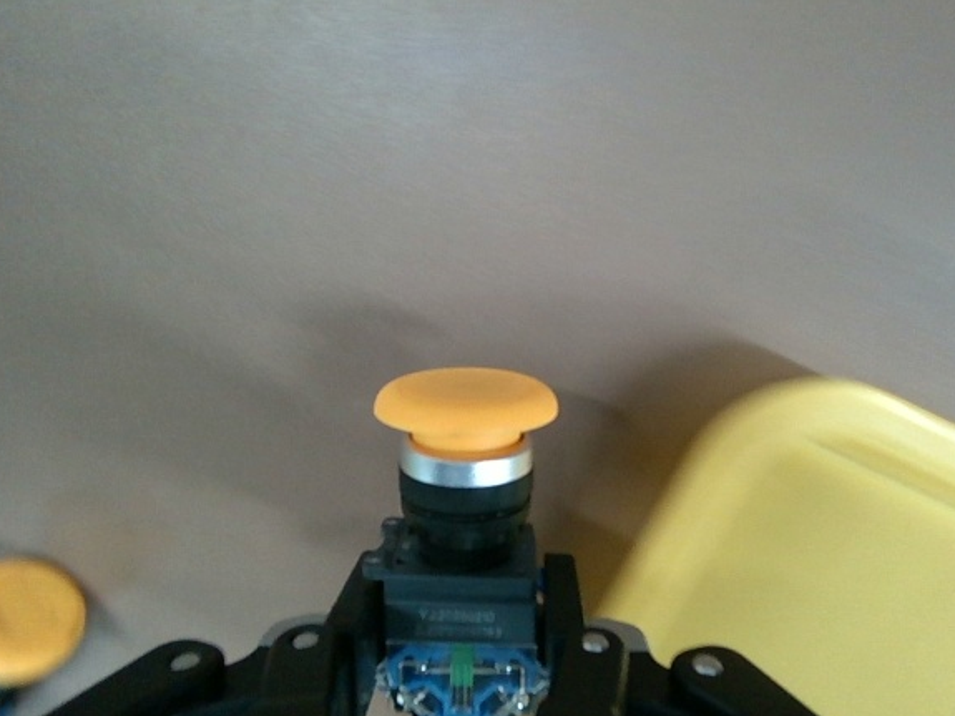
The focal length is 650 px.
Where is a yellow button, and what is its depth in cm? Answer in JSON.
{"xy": [32, 605], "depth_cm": 19.5}
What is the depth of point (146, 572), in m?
0.206
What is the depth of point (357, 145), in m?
0.173
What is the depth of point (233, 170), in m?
0.176
